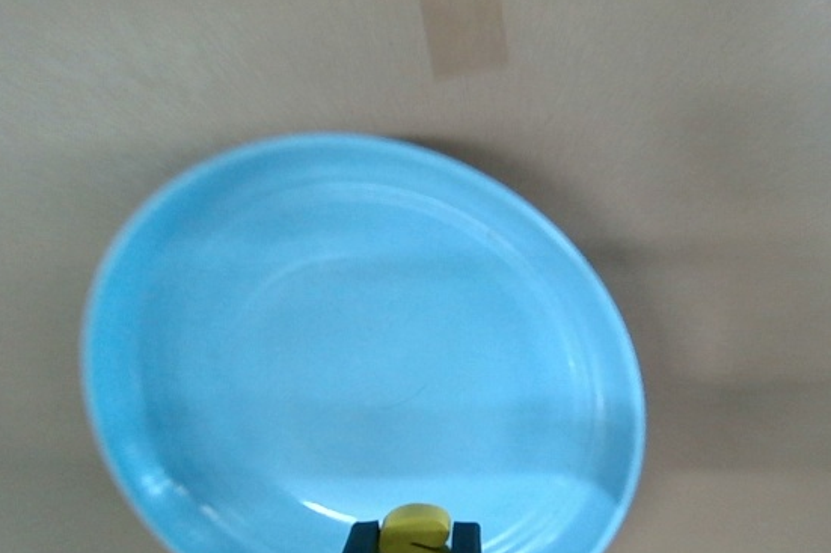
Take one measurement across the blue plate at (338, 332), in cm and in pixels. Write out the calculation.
True span ≈ 19.1 cm
Edges: (83, 377), (635, 362)
Span in pixels = √((635 − 83)² + (377 − 362)²) = 552 px
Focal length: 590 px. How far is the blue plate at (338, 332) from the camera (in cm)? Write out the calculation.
Distance = focal length × true span ÷ span in pixels = 590 × 19.1 ÷ 552 = 20.4 cm
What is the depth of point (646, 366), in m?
0.207
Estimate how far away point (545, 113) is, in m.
0.181
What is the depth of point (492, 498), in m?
0.227
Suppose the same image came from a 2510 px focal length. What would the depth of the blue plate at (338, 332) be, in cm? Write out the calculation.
Distance = focal length × true span ÷ span in pixels = 2510 × 19.1 ÷ 552 = 86.8 cm
